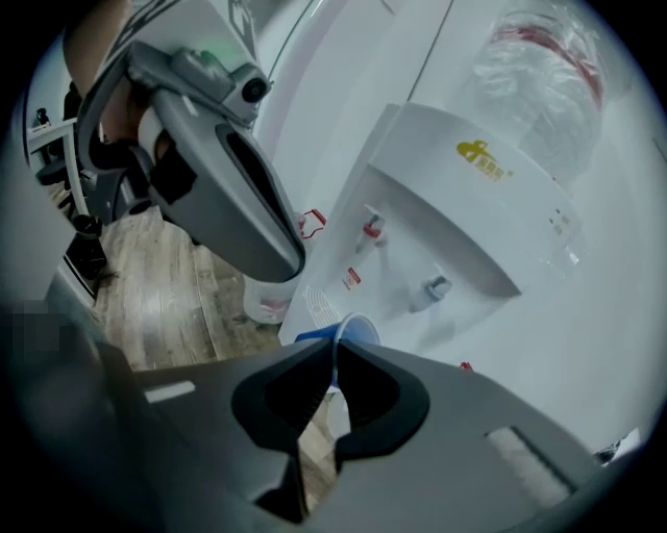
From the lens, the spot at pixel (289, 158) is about 0.523 meters away.
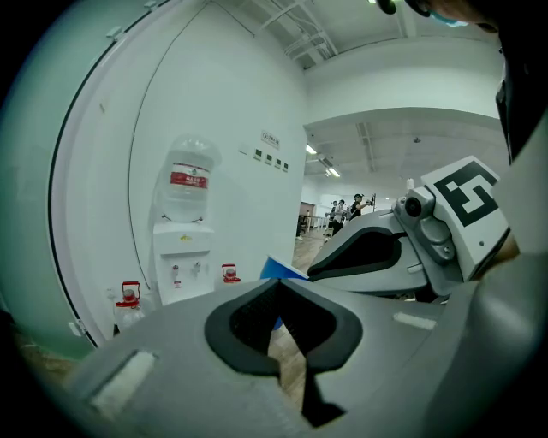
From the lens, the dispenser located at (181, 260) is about 0.537 meters away.
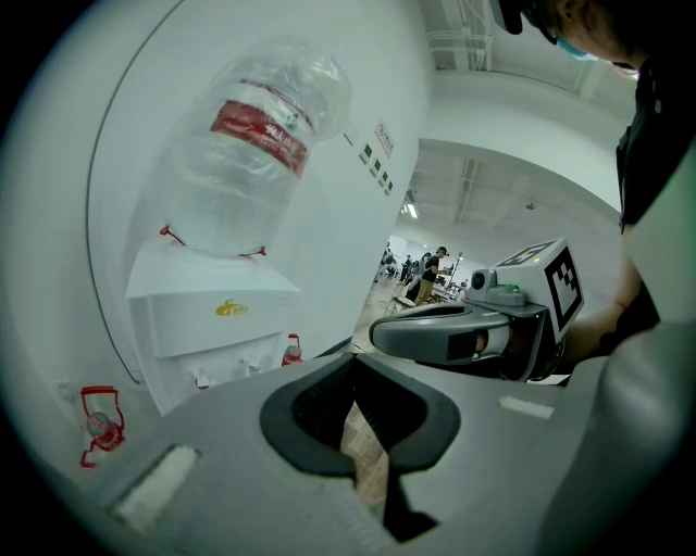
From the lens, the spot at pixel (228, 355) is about 0.272 meters away.
